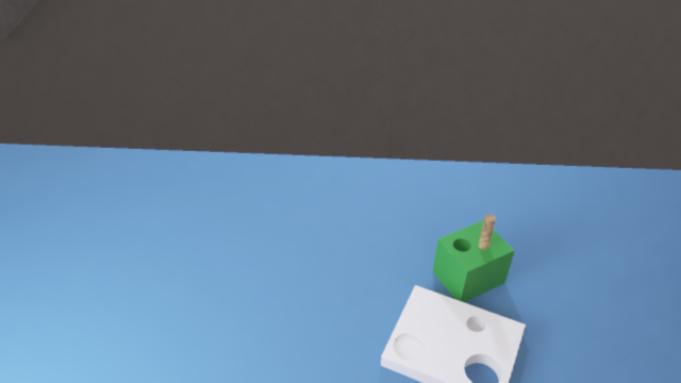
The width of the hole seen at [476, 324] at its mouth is 2.1 cm.
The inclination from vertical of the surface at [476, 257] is 90 degrees.
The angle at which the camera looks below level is 43 degrees.
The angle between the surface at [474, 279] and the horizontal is 90 degrees.
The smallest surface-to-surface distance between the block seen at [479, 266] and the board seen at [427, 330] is 0.9 cm.
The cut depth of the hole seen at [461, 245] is 1.7 cm.
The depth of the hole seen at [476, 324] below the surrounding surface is 1.3 cm.
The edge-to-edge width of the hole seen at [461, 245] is 2.0 cm.
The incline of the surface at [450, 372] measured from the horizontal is 0 degrees.
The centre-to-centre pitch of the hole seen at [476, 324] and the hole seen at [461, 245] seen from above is 7.8 cm.
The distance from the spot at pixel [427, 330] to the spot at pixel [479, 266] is 8.9 cm.
